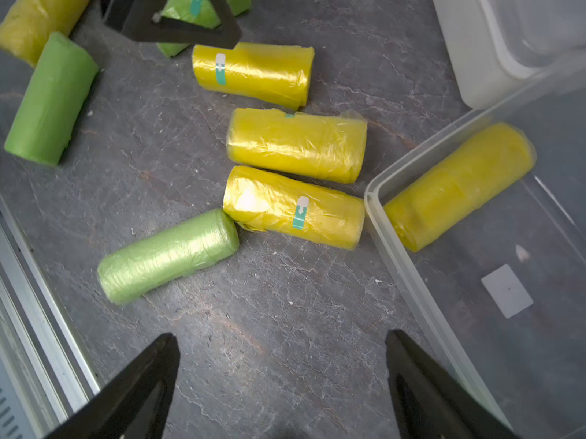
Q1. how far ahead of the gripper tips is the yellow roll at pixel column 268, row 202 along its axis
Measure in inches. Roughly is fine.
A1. Approx. 6 inches

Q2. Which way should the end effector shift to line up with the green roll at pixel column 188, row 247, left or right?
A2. Left

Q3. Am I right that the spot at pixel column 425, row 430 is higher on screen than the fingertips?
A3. No

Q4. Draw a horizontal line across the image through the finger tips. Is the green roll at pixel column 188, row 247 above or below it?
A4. Above

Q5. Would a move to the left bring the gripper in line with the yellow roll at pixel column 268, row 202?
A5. Yes

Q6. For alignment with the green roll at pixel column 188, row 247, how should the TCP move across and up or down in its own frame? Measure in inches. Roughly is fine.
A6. Left: 4 inches and down: 2 inches

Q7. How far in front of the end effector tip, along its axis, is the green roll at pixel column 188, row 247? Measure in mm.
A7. Approx. 140 millimetres

